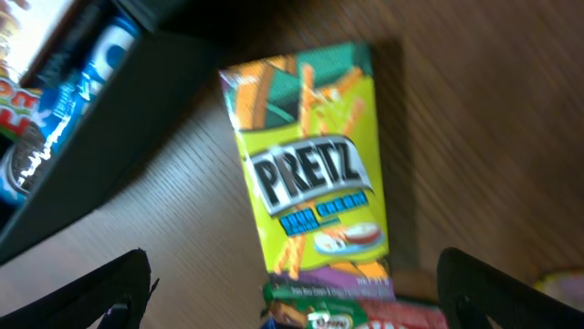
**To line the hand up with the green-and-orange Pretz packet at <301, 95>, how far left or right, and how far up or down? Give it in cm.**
Right by 0.6 centimetres, up by 4.0 centimetres

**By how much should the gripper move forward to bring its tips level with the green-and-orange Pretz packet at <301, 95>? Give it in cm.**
Around 8.0 centimetres

